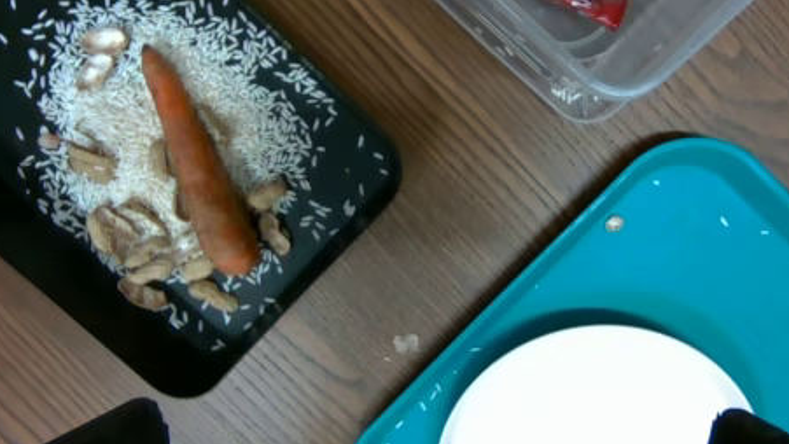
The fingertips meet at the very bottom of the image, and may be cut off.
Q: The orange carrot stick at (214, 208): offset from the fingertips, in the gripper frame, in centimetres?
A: left: 11.9, down: 4.9 and forward: 20.3
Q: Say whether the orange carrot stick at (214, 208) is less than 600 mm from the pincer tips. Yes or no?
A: yes
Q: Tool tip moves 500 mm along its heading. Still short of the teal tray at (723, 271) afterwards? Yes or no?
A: no
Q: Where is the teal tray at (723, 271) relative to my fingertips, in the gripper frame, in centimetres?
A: right: 15.9, down: 8.8 and forward: 20.5
